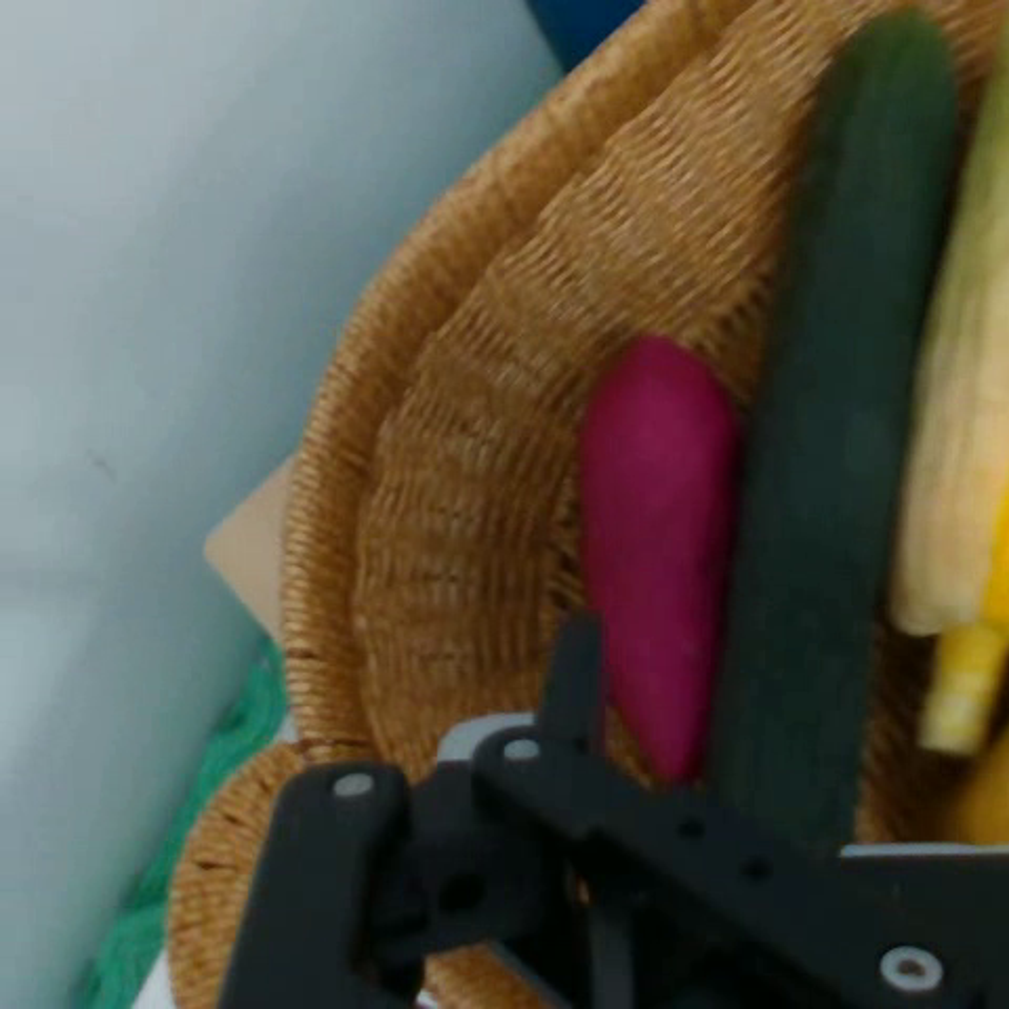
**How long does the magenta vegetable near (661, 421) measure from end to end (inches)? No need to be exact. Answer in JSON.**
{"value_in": 4}

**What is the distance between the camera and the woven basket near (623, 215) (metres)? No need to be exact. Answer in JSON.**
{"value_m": 0.35}

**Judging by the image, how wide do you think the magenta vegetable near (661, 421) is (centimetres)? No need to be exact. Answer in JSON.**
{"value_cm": 4}

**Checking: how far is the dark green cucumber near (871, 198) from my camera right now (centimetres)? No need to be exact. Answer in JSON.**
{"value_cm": 33}

